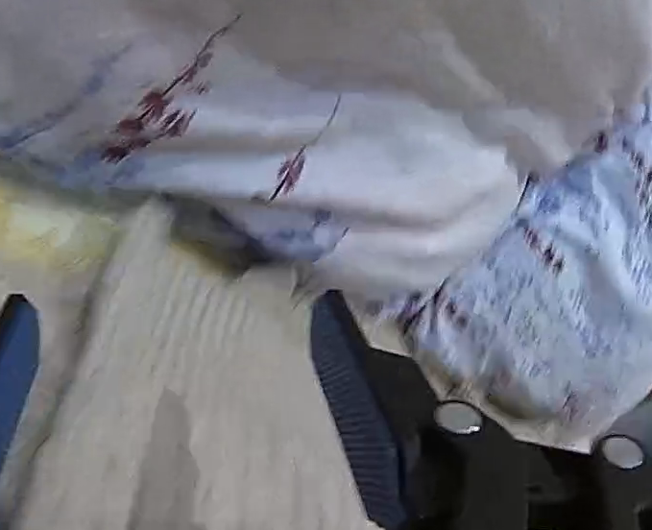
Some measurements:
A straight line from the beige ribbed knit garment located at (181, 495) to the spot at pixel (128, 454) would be 2.6 centimetres long.
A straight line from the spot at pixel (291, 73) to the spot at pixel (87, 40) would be 6.5 centimetres long.
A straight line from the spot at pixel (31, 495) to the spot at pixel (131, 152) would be 10.9 centimetres long.
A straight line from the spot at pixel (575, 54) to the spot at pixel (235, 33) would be 14.3 centimetres long.
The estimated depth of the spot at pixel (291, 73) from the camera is 17.2 centimetres.
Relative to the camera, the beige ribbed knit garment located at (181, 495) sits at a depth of 18.3 centimetres.
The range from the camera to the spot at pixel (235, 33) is 14.7 centimetres.
